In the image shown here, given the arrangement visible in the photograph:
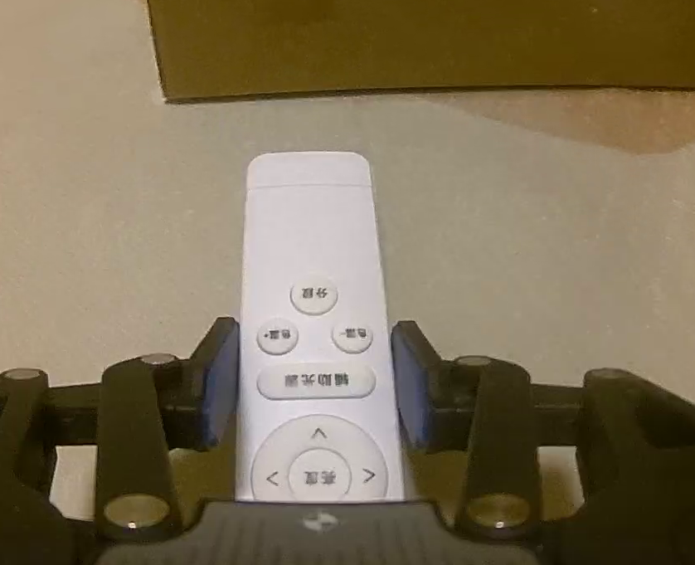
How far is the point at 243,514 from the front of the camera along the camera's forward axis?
0.213 feet

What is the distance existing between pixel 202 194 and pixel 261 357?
0.086 m

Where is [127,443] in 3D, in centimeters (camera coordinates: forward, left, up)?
(7.7, 2.9, -2.2)

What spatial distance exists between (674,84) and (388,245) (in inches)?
6.76

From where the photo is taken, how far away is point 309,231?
16.5 centimetres

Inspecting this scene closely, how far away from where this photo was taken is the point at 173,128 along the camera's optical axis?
22.7 cm

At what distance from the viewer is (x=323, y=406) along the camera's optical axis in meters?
0.134

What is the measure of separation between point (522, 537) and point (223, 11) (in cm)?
19.9

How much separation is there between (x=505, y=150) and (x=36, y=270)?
17.4cm

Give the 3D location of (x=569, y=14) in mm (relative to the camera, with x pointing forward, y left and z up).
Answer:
(216, -89, 103)

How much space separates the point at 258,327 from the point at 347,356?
0.074 ft

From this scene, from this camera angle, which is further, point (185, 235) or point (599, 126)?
point (599, 126)

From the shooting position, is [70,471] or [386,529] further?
[70,471]

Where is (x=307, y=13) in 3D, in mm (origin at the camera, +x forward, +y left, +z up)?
(208, 14, 96)

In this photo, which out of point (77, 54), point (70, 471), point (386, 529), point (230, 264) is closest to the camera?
point (386, 529)

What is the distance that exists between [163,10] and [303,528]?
194 millimetres

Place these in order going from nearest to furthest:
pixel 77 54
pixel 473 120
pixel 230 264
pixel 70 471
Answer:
pixel 70 471, pixel 230 264, pixel 473 120, pixel 77 54

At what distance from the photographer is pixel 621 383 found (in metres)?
0.094

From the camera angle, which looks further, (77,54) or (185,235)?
(77,54)

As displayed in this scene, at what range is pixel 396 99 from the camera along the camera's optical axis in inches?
9.50

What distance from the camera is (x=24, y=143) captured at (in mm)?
219

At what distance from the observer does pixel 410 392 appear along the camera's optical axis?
0.380 ft

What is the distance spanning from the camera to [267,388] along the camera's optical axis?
136 millimetres
